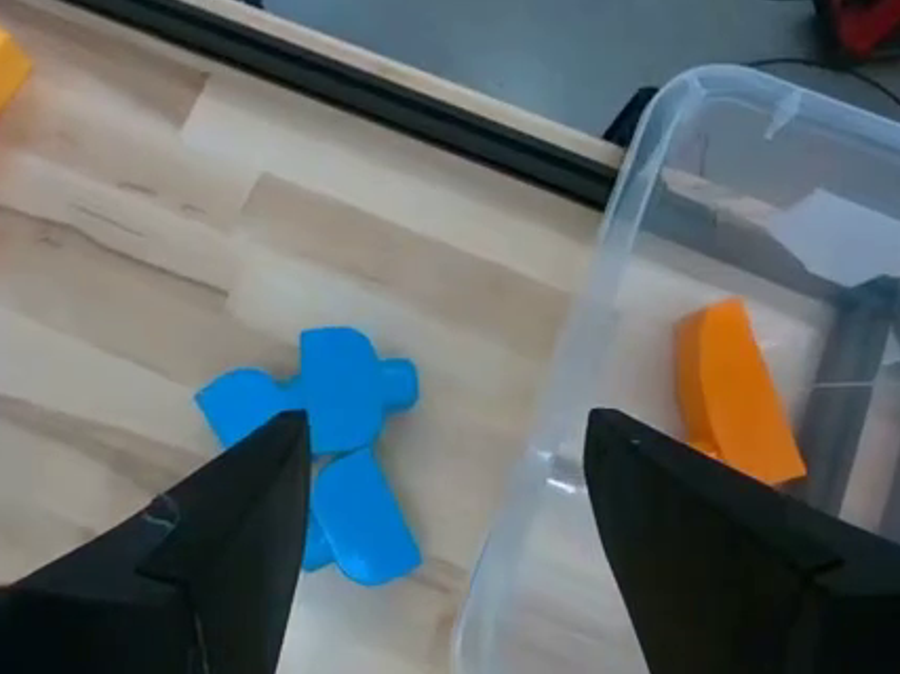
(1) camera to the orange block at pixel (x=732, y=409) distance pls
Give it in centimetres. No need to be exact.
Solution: I'd say 35 centimetres.
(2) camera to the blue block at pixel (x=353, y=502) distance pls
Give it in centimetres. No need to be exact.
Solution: I'd say 34 centimetres.
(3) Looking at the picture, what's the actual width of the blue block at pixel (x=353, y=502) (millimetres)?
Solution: Probably around 38 millimetres.
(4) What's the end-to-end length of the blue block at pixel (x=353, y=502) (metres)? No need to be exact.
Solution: 0.06 metres end to end.
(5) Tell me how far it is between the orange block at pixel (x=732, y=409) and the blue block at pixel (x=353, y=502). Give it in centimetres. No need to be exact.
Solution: It comes to 20 centimetres.
